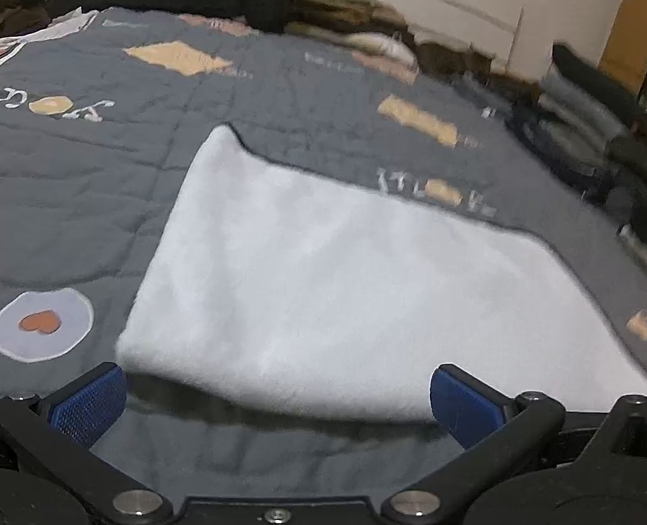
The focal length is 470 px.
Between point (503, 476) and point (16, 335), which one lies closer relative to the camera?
point (503, 476)

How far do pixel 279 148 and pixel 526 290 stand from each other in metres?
0.351

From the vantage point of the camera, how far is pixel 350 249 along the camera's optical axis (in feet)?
1.299

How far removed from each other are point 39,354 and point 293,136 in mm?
496

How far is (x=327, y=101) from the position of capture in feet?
2.841

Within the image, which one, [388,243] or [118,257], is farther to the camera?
[388,243]

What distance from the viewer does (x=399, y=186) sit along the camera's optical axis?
0.631m

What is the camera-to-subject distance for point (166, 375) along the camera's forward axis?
0.239 m

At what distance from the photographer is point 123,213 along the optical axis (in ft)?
1.241

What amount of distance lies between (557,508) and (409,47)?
186.2 centimetres

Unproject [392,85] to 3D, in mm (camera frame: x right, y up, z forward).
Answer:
(193, 474, 1212)

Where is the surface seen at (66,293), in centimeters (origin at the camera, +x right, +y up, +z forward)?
(-17.1, -2.2, 28.5)

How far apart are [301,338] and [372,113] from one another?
2.350ft

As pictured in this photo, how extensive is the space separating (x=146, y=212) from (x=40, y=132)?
203 millimetres

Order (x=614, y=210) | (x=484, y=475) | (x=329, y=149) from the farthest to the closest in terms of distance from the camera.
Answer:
(x=614, y=210), (x=329, y=149), (x=484, y=475)

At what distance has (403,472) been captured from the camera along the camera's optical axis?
264mm

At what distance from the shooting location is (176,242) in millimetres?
313

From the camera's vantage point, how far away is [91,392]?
112 millimetres

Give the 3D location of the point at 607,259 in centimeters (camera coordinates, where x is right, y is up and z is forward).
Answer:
(47.1, 0.3, 68.2)

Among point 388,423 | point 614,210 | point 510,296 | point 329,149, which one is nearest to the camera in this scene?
point 388,423

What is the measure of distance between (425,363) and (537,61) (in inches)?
84.84

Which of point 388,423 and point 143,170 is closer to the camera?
point 388,423

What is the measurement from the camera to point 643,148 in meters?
0.855
